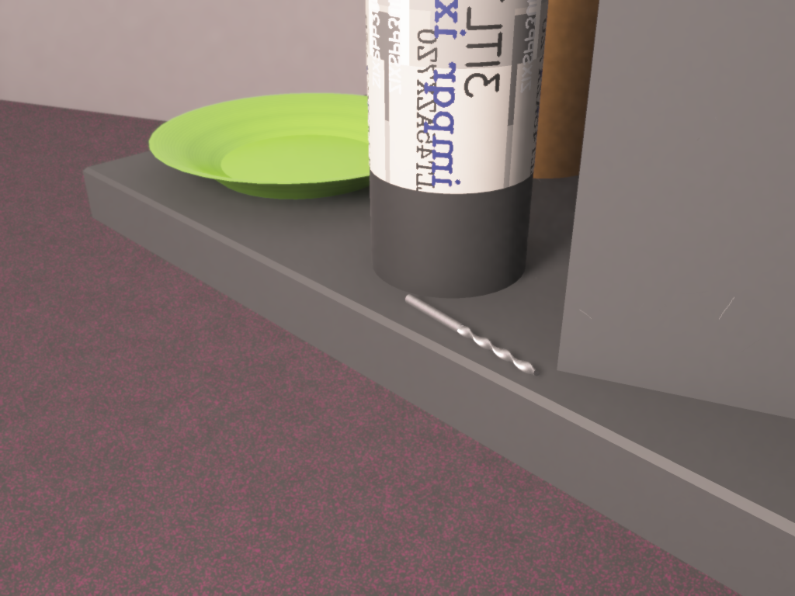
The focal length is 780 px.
[INFO] the plate at (273, 144) depth: 16.6 inches
[INFO] depth to point (468, 28): 9.3 inches
[INFO] lens-to-point (153, 292) distance: 88.4 inches
[INFO] Euclidean point (249, 143)–the plate at (273, 144): 0.5 inches
[INFO] distance from camera to point (307, 548): 55.5 inches
[INFO] point (492, 119) distance from viewpoint: 9.9 inches
[INFO] point (249, 143) vs point (407, 411) nearer: point (249, 143)
[INFO] camera range to point (641, 252): 8.4 inches
